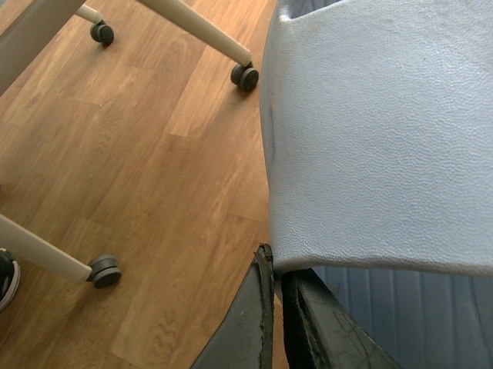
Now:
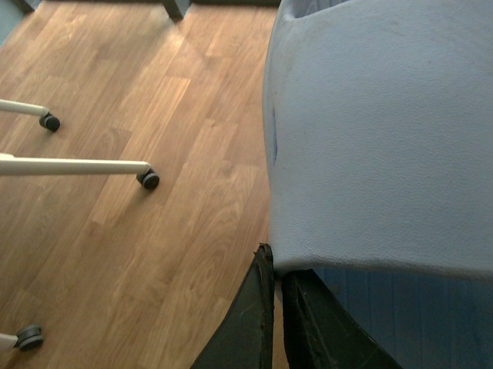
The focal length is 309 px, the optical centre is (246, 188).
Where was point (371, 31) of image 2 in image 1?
moved
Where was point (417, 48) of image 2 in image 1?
moved
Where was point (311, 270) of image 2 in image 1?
on the gripper
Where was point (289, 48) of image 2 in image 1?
moved
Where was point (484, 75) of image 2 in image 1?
moved
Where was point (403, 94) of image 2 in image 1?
moved
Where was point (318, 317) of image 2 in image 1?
on the gripper
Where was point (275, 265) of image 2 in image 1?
on the gripper
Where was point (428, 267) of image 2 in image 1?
on the gripper
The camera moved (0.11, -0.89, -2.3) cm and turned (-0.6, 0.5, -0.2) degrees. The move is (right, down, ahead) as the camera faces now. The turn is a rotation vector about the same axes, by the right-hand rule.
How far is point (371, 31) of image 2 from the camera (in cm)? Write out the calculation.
In image 1: it moved, so can't triangulate
Estimated depth ≈ 8.2 cm
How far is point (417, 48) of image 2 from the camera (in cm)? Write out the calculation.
In image 1: it moved, so can't triangulate
Estimated depth ≈ 7.5 cm
